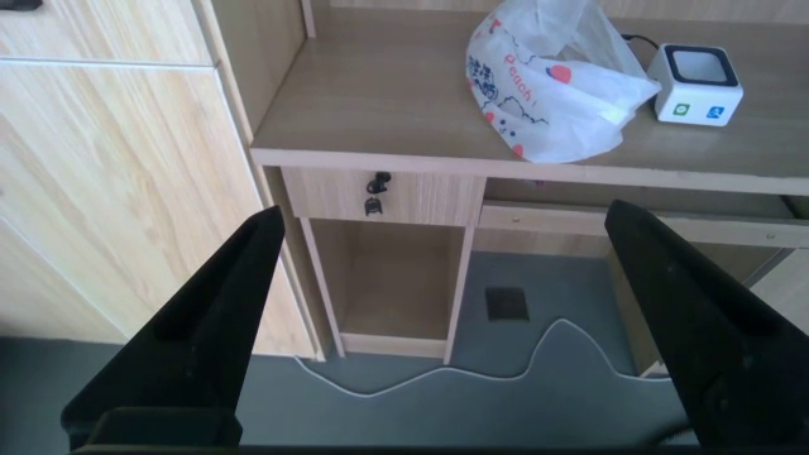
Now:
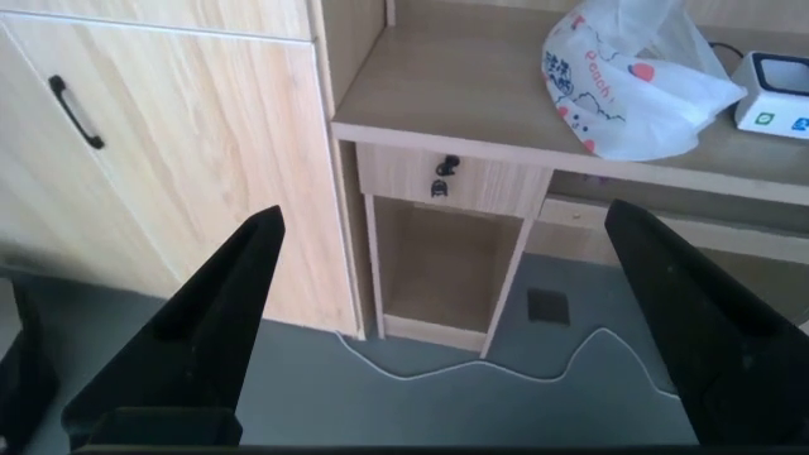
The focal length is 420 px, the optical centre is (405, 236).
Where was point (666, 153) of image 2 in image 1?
[591, 153]
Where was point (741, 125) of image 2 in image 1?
[661, 117]
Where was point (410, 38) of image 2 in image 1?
[331, 50]
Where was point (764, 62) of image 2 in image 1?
[676, 54]
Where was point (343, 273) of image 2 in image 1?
[289, 299]
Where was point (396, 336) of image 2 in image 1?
[356, 353]
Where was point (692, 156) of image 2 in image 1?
[617, 152]
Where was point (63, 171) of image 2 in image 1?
out of view
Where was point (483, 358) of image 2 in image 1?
[447, 364]
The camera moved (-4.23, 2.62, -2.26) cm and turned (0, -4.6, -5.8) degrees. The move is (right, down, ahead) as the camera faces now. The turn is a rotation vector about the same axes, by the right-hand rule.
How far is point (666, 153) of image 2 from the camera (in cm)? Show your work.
In image 1: (591, 153)
Lens distortion: small
Corrected for the turn = (591, 153) rotated by (0, 4.6, 5.8) degrees = (641, 171)
Shift in x = 641 - 666 = -25 px
Pixels from centre = 641 - 405 = 236 px
Depth = (focal length * move right - pixels from centre * move ahead) / shift = (420 * (-4.23) - 236 * (-2.26)) / (-25) = (-1776.6 - (-533.36)) / (-25) = -1243.24 / (-25) = 49.7 cm
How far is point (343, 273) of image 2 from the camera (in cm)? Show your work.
In image 1: (289, 299)
Lens distortion: small
Corrected for the turn = (289, 299) rotated by (0, 4.6, 5.8) degrees = (319, 288)
Shift in x = 319 - 343 = -24 px
Pixels from centre = 319 - 405 = -86 px
Depth = (focal length * move right - pixels from centre * move ahead) / shift = (420 * (-4.23) - (-86) * (-2.26)) / (-24) = (-1776.6 - 194.36) / (-24) = -1970.96 / (-24) = 82.1 cm
